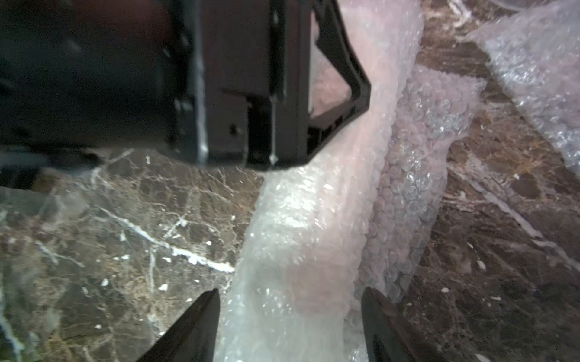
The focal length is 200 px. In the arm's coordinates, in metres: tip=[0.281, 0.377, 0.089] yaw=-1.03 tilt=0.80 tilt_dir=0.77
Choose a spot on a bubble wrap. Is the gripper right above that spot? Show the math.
Bubble wrap: pixel (285, 336)
Going straight down, the gripper lands at: (296, 293)
Offset right in the picture ≈ -0.007 m
Offset up in the picture ≈ -0.021 m
Picture right, in the arm's axes = (cos(yaw), sin(yaw)) = (cos(-1.03), sin(-1.03)) = (0.515, -0.857)
Picture up, in the arm's axes = (-sin(yaw), cos(yaw)) = (0.857, 0.515)
Move = offset right × picture right + offset up × picture up = -0.007 × (0.515, -0.857) + (-0.021) × (0.857, 0.515) = (-0.022, -0.005) m
Target = tip + move = (0.281, 0.377) + (-0.022, -0.005) = (0.259, 0.372) m
Length of the move = √((-0.022)² + (-0.005)²) = 0.023 m
Lined up (within 0.02 m)? 0.023 ≥ 0.02, so no
